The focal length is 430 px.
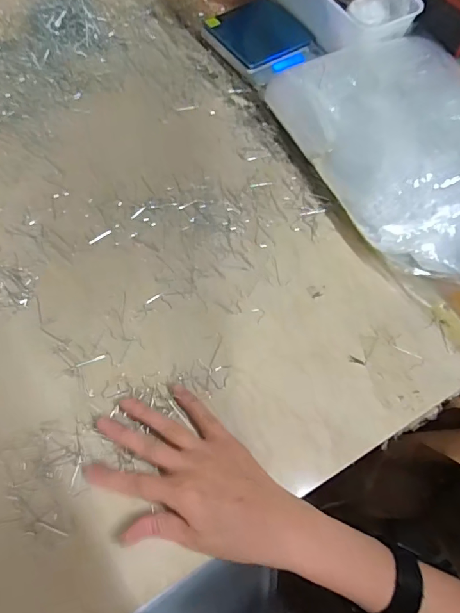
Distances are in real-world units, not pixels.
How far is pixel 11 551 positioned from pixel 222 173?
410mm

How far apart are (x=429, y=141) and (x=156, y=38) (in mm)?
355

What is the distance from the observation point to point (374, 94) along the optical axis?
49.3 cm

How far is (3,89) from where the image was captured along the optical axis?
1.677 feet

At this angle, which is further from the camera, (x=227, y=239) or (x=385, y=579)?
(x=227, y=239)

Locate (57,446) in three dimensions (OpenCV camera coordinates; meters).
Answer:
(-0.143, 0.117, 0.325)

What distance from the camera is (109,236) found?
1.411 feet

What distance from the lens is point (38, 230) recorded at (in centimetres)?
42.4

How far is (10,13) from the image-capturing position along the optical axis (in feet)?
1.886

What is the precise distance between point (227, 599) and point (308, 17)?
25.55 inches

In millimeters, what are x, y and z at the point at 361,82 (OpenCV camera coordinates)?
(129, -224, 498)

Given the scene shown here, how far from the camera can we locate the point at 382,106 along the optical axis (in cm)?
48.7

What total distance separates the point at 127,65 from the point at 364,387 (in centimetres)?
46.3

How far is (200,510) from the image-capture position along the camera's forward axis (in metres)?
0.285

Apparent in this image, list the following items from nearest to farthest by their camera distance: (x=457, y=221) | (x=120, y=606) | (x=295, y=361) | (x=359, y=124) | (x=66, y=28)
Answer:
(x=120, y=606), (x=295, y=361), (x=457, y=221), (x=359, y=124), (x=66, y=28)

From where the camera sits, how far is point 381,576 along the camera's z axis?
0.297 m

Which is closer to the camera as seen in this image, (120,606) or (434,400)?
(120,606)

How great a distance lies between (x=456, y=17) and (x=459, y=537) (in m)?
0.650

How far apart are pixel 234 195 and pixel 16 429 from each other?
1.042ft

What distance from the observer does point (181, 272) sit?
42.4 cm

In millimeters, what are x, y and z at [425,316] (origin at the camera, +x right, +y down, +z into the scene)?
(178, 15, 432)

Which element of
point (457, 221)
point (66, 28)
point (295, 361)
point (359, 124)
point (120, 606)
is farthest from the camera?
point (66, 28)

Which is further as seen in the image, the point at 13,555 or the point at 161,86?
the point at 161,86
